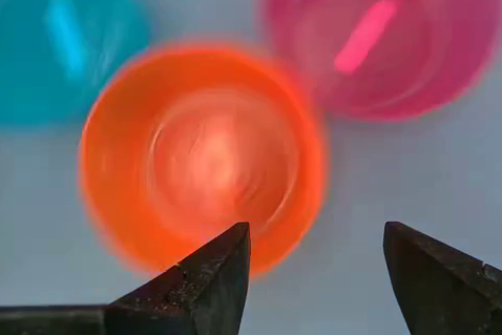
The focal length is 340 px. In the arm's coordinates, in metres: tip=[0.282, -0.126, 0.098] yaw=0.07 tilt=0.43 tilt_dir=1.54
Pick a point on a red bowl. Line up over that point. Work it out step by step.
Red bowl: pixel (205, 160)
Spot straight below the gripper: (298, 223)
Offset right in the picture ≈ -0.056 m
Offset up in the picture ≈ 0.037 m
Picture right, in the arm's axes = (cos(yaw), sin(yaw)) = (cos(0.07), sin(0.07)) = (0.998, 0.070)
Picture up, in the arm's axes = (-sin(yaw), cos(yaw)) = (-0.070, 0.998)
Move = offset right * picture right + offset up * picture up = -0.056 * (0.998, 0.070) + 0.037 * (-0.070, 0.998) = (-0.058, 0.033) m
New position = tip + move = (0.282, -0.126) + (-0.058, 0.033) = (0.224, -0.093) m
Length of the move = sqrt((-0.058)^2 + 0.033^2) = 0.067 m
Lined up before the move (within 0.02 m)? 0.067 >= 0.02, so no
